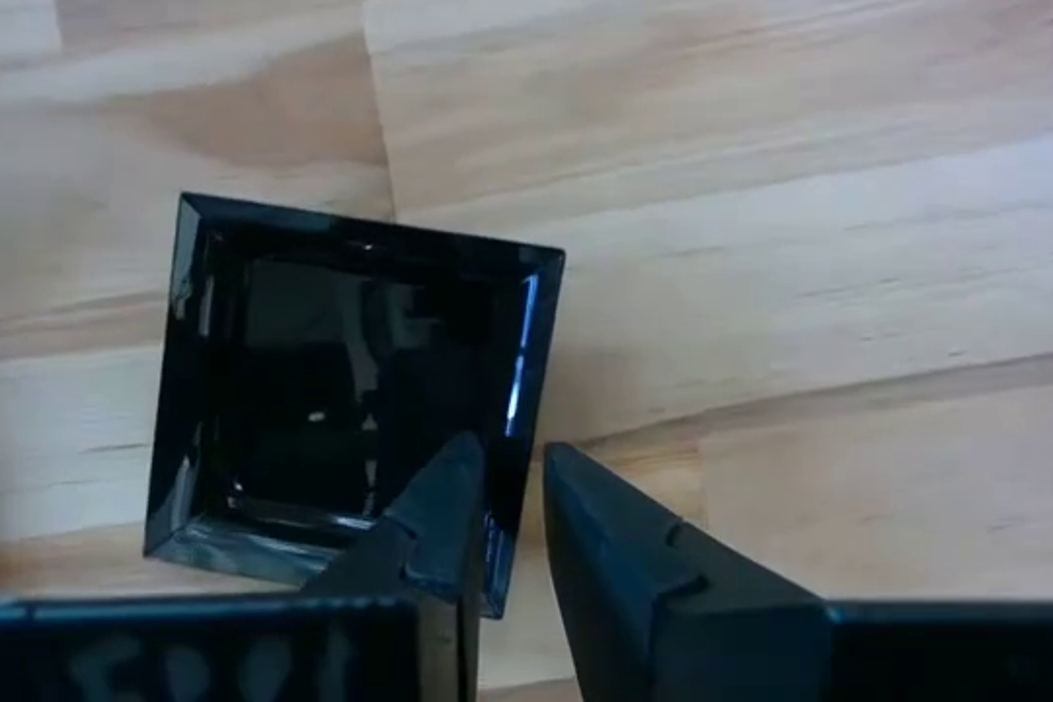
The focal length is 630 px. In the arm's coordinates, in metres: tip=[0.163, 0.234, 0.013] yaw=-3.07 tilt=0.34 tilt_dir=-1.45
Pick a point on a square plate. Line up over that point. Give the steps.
Square plate: at (351, 398)
Where the gripper would land: (520, 467)
Offset right in the picture ≈ -0.031 m
Offset up in the picture ≈ 0.011 m
Picture right, in the arm's axes = (cos(yaw), sin(yaw)) = (cos(-3.07), sin(-3.07)) = (-0.997, -0.072)
Picture up, in the arm's axes = (-sin(yaw), cos(yaw)) = (0.072, -0.997)
Move = offset right × picture right + offset up × picture up = -0.031 × (-0.997, -0.072) + 0.011 × (0.072, -0.997) = (0.032, -0.009) m
New position = tip + move = (0.163, 0.234) + (0.032, -0.009) = (0.195, 0.225) m
Distance to move = √(0.032² + (-0.009)²) = 0.033 m
Lined up already (within 0.02 m)? 0.033 ≥ 0.02, so no
